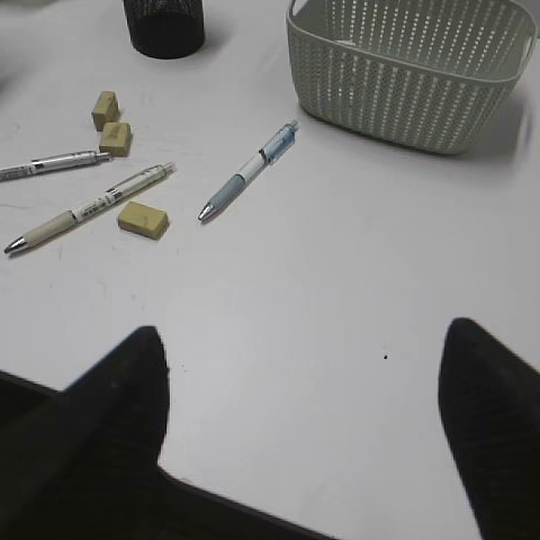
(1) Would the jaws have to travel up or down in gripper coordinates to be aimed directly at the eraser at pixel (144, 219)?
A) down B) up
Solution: A) down
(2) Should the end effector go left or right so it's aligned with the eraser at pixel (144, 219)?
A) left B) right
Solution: A) left
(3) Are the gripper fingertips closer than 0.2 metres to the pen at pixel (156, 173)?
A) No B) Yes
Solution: A) No
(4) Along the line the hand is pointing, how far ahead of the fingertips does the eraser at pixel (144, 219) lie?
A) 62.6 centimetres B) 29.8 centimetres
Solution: B) 29.8 centimetres
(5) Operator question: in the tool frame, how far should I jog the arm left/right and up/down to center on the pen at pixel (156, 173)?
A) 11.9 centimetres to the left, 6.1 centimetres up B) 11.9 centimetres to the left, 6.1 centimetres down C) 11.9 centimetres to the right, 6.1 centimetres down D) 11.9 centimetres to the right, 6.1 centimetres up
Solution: B) 11.9 centimetres to the left, 6.1 centimetres down
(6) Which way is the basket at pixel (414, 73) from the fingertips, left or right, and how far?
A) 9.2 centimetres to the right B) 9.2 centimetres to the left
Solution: A) 9.2 centimetres to the right
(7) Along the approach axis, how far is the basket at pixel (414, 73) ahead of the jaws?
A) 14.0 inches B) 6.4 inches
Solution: A) 14.0 inches
